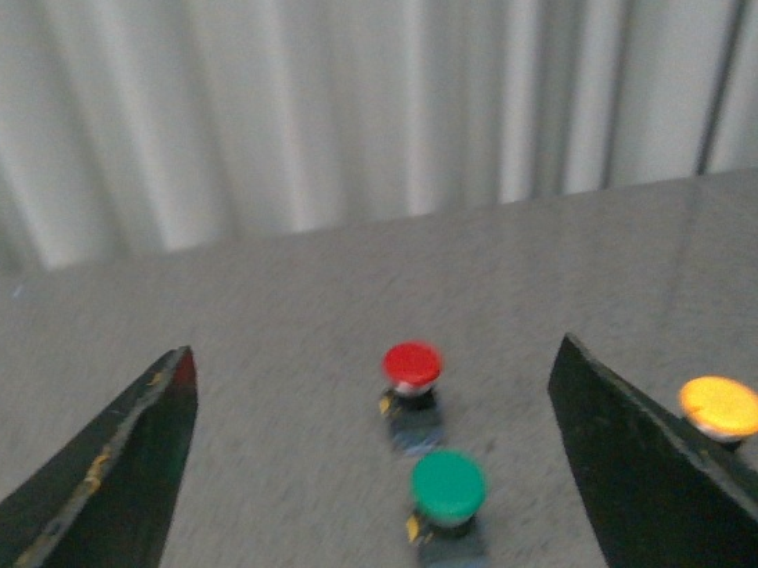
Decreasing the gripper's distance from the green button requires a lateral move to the right.
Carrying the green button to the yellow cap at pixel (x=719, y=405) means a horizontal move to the right in the frame.
